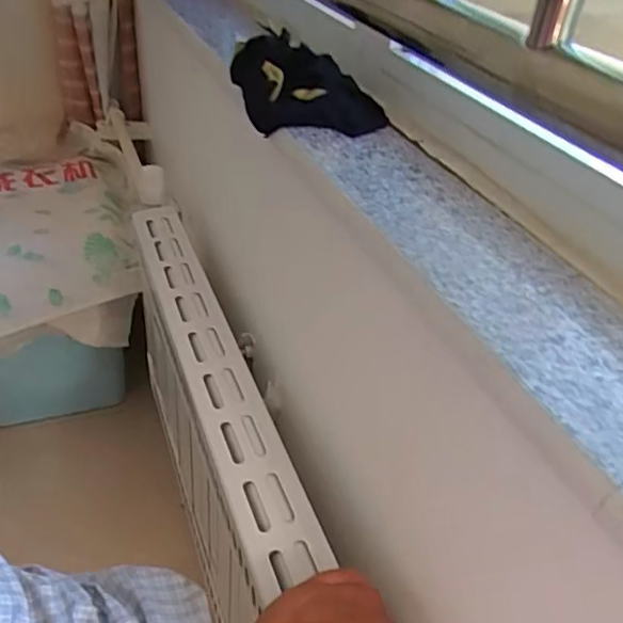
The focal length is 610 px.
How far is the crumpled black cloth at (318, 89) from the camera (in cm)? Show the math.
Edge pixels: (263, 27), (370, 133)
Physical size ~ 13.4 cm
Size in the image = sqrt((370 - 263)**2 + (133 - 27)**2) = 151 px
Depth = focal length * physical size / size in the image = 610 * 13.4 / 151 = 54.1 cm
